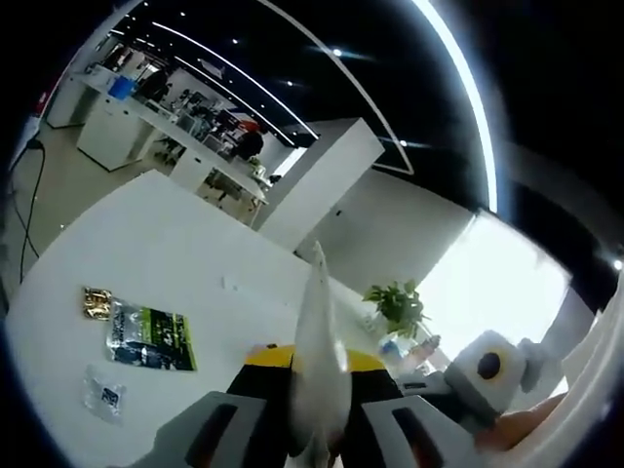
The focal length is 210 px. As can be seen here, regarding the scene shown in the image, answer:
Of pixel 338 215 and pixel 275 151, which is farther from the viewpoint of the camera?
pixel 275 151

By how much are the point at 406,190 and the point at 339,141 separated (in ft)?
4.396

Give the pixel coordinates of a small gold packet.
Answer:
(96, 302)

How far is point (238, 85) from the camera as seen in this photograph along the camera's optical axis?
154.31 inches

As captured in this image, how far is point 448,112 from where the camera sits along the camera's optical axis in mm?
1454

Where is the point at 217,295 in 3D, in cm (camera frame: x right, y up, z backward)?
(-25.3, -10.4, -46.8)

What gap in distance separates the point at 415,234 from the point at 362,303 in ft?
5.373

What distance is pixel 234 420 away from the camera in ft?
0.145

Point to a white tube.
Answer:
(318, 360)

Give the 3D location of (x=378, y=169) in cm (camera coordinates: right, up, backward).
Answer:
(117.9, 166.5, -366.3)

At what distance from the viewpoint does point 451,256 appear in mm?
2178

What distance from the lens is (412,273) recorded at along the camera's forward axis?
2.413 meters

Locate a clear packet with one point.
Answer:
[103, 392]

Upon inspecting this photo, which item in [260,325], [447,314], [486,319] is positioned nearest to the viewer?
[260,325]

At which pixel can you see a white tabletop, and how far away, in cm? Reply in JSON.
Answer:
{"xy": [185, 267], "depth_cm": 44.9}

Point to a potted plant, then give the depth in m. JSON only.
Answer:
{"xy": [398, 310], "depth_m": 0.993}

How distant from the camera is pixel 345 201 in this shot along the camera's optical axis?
3.826m

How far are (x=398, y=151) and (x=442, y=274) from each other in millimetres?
1955

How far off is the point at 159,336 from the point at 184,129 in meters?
4.157

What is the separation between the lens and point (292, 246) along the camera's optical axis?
3166 mm

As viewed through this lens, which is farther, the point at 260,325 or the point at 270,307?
the point at 270,307

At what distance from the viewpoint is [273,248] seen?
3.604 ft
